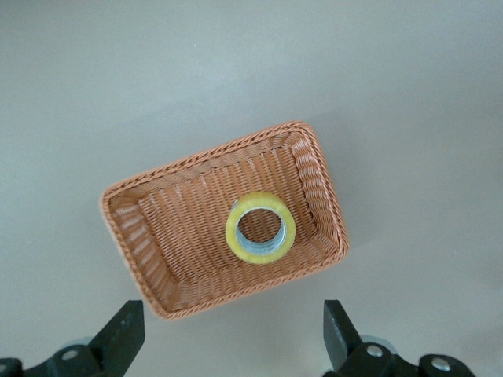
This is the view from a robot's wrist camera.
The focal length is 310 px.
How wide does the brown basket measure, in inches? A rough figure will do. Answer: 9
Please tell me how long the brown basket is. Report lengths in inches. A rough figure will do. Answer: 13
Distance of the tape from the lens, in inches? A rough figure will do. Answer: 19
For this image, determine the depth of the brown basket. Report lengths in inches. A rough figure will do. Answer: 20
